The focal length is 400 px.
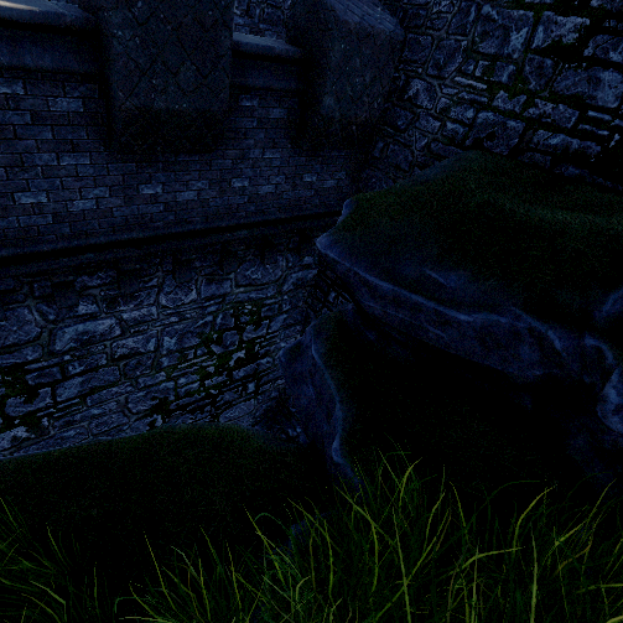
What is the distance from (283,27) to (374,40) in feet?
16.2

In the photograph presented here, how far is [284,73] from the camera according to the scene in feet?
19.8

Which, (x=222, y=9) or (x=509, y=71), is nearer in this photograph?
(x=222, y=9)

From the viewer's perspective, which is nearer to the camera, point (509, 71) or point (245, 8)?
point (509, 71)

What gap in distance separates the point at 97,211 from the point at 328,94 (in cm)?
376

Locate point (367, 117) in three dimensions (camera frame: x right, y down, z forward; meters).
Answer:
(0.90, -3.22, 6.87)

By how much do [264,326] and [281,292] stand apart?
40.4 inches

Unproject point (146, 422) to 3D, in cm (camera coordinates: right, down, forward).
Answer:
(-409, 276, 942)

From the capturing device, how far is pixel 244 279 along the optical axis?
8.70 meters

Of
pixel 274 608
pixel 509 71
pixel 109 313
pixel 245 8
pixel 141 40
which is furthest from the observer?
pixel 245 8

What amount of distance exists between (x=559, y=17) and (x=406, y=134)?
2.51 metres

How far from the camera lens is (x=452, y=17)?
6.40 metres

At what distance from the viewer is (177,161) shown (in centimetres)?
573

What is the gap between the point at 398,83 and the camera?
288 inches

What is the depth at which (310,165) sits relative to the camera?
24.2ft

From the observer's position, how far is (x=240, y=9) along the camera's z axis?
10059 mm

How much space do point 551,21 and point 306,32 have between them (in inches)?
128

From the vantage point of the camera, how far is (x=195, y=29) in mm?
4482

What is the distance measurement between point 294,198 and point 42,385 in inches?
228

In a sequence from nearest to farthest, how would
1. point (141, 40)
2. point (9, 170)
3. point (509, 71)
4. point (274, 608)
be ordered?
point (274, 608) < point (141, 40) < point (9, 170) < point (509, 71)

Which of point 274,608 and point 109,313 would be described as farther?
point 109,313

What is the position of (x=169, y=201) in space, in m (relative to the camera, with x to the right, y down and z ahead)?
(-2.17, -1.66, 5.98)

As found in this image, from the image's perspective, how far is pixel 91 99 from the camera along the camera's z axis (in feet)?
15.2
